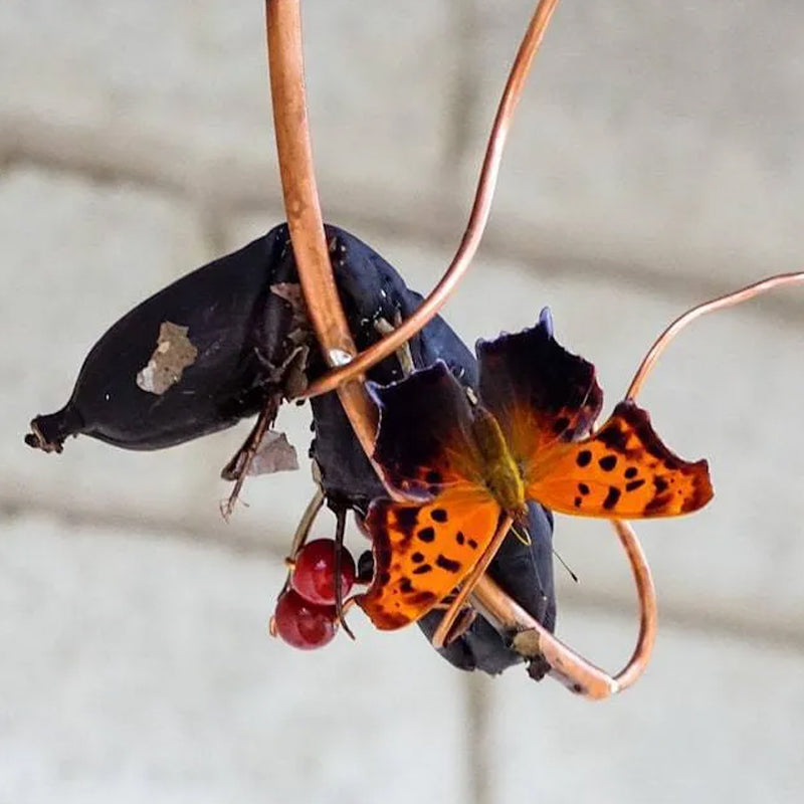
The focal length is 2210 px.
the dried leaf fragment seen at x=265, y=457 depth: 14.8 in
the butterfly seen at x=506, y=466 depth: 13.2 in
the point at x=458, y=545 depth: 13.2 in
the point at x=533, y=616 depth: 14.7 in
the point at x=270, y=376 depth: 14.2 in
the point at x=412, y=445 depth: 13.2 in
